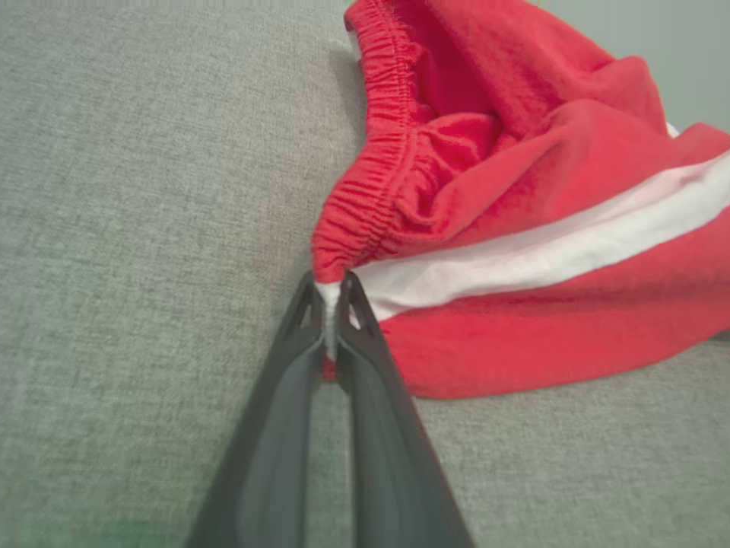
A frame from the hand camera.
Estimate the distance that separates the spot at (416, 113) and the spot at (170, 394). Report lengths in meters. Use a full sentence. A string stretched from the spot at (416, 113) to the spot at (170, 394) would measure 0.135m.
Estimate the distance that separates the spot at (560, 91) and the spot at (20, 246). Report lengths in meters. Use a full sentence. A string stretched from the spot at (560, 91) to the spot at (20, 246) would measure 0.176m.
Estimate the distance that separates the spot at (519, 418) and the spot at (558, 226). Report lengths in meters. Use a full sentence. A string stretched from the spot at (519, 418) to the spot at (558, 226) would measure 0.060m.
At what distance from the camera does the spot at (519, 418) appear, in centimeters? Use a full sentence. The z-distance from the camera to the spot at (519, 418) is 12.0cm.
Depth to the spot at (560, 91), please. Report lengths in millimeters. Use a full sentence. Relative to the camera, the spot at (560, 91) sits at a depth of 136mm.
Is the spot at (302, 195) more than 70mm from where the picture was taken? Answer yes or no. Yes.
